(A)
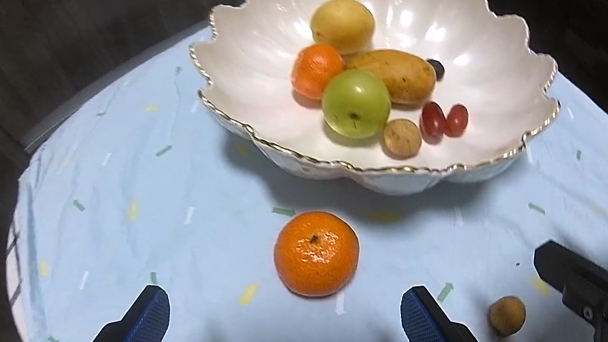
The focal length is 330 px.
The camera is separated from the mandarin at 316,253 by 17 cm.
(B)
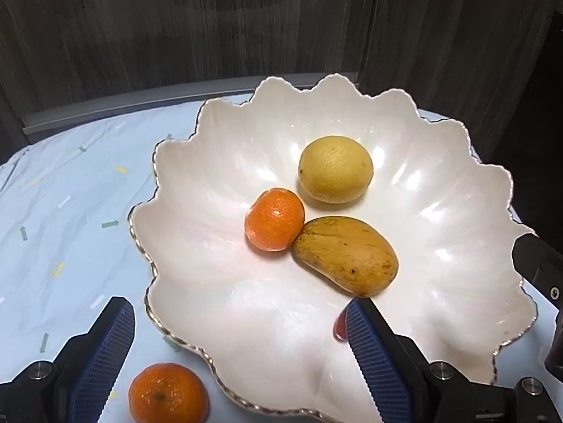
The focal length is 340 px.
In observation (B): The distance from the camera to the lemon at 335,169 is 25 cm.
